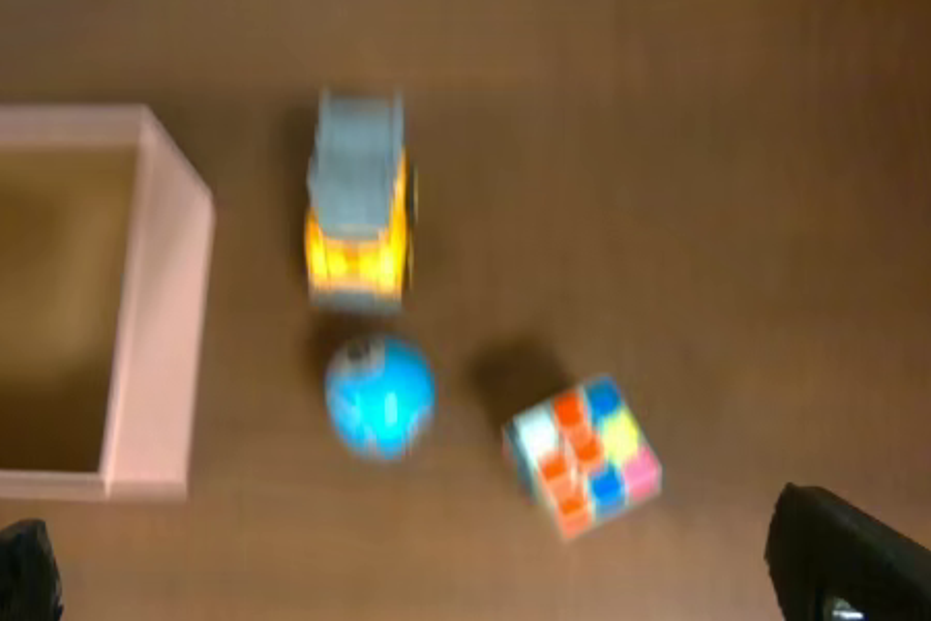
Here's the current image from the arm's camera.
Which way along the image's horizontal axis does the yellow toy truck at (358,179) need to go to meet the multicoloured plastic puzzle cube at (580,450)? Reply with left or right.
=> right
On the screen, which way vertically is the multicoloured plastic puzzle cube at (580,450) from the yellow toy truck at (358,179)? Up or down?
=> down
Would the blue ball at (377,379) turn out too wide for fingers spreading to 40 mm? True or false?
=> true
